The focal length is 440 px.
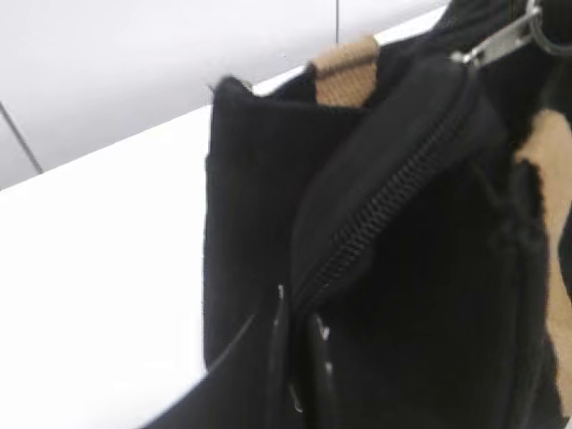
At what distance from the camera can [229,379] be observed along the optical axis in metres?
0.075

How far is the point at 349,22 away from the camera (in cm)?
60.4

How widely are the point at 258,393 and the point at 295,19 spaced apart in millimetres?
552

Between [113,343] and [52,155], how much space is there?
0.901 feet

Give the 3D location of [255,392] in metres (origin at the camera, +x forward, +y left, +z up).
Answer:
(0.070, 0.005, -0.030)

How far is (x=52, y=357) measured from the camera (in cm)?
29.2

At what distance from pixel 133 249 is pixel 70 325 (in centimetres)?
7.0

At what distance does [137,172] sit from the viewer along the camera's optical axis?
41.5 centimetres

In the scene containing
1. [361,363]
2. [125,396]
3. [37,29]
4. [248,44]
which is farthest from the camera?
[248,44]

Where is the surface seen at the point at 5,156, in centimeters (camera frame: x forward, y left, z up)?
(45.5, 29.1, 4.7)

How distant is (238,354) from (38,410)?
253 mm

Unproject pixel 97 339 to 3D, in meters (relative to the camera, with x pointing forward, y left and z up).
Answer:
(0.299, 0.129, -0.093)

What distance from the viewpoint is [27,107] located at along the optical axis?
0.439 meters

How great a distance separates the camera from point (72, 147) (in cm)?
48.9

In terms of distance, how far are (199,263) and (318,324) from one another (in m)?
0.254

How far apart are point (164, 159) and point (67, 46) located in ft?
0.469

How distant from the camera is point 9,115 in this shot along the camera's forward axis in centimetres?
43.4

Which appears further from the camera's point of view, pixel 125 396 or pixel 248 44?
pixel 248 44

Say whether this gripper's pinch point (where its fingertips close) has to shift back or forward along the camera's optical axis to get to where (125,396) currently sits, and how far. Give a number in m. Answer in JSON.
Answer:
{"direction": "forward", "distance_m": 0.151}

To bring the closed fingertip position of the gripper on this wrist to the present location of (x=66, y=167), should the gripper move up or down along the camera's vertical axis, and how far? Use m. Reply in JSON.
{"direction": "up", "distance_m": 0.066}

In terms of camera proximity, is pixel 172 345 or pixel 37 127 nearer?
pixel 172 345

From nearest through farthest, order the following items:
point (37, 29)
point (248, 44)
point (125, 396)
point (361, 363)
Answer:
point (361, 363) → point (125, 396) → point (37, 29) → point (248, 44)

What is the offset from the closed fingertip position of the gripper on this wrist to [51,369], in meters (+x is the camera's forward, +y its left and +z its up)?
(0.166, 0.156, -0.076)

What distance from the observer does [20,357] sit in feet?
0.962

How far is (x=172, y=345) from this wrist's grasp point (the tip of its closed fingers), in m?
0.199

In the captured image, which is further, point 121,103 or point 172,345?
point 121,103

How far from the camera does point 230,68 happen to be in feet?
1.793
